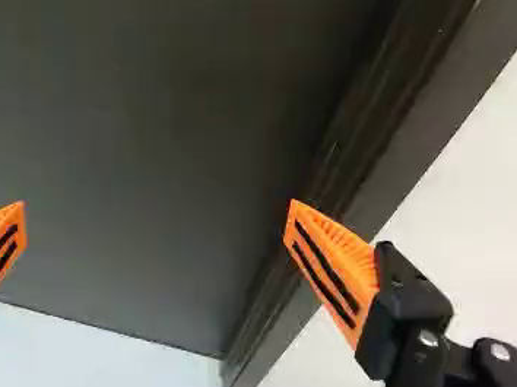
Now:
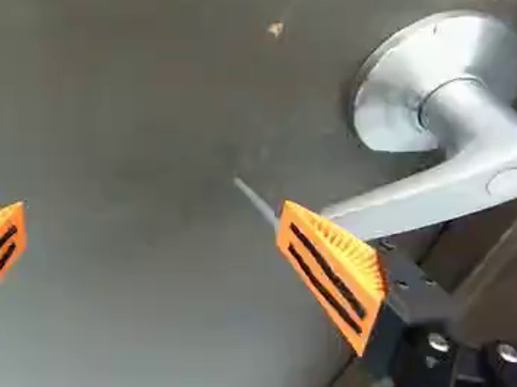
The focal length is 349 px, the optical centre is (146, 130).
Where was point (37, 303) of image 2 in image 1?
[38, 64]
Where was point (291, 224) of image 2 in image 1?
on the gripper
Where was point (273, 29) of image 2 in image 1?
out of view
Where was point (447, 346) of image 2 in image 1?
on the gripper
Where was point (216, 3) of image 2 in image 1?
out of view
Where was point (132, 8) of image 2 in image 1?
out of view
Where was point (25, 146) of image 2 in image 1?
out of view
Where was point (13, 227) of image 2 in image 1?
on the gripper
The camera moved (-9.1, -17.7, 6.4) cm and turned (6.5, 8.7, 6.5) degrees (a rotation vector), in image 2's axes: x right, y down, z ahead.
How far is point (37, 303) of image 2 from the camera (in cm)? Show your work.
In image 1: (38, 64)
Lens distortion: small
Corrected for the turn = (38, 64) rotated by (-6.5, -8.7, -6.5) degrees = (-26, 118)
Parallax in y = 118 - 303 = -185 px
Pixels from centre = 118 - 130 = -12 px
Depth = (focal length * move down - pixels from centre * move ahead) / parallax = (349 * (-17.7) - (-12) * 6.4) / (-185) = (-6177.3 - (-76.8)) / (-185) = -6100.5 / (-185) = 33.0 cm
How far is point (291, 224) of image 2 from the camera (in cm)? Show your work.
In image 1: it moves with the camera, so can't triangulate
Estimated depth: about 16.8 cm
